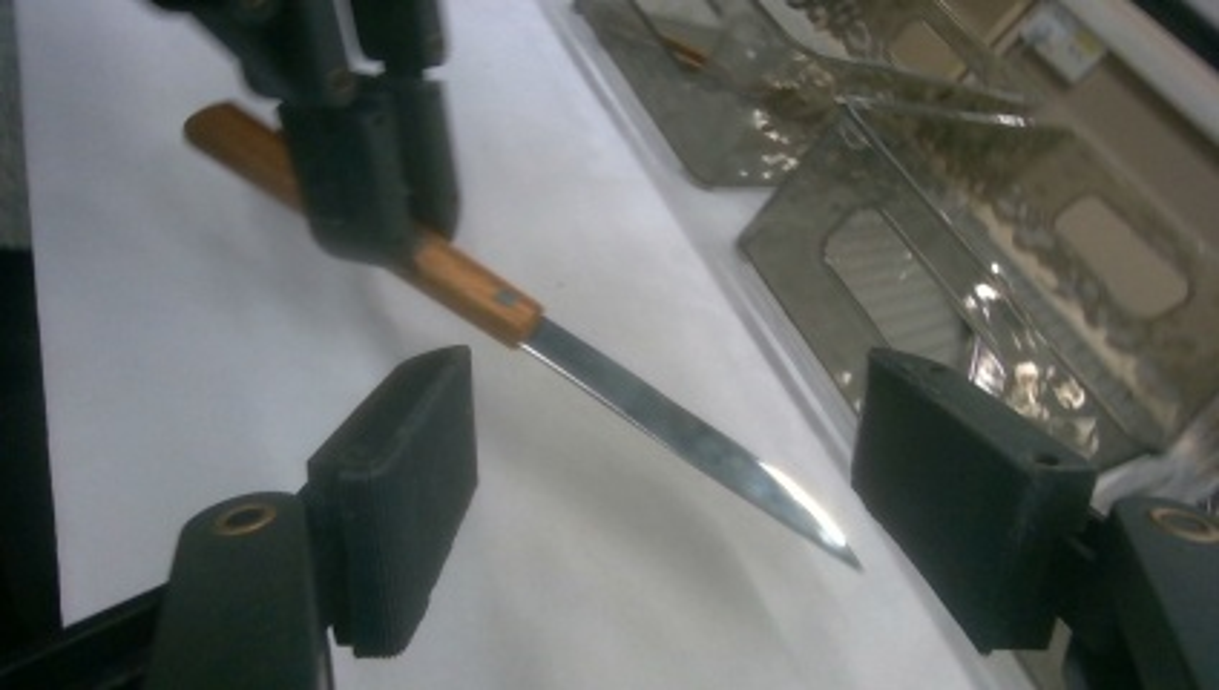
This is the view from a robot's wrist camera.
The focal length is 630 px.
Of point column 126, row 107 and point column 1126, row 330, point column 1126, row 330 is higher.
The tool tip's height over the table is 2.9 inches.
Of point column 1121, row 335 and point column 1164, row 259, point column 1121, row 335 is lower.
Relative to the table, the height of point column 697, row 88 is 1.3 inches.
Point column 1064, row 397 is 2.7 inches above the table.
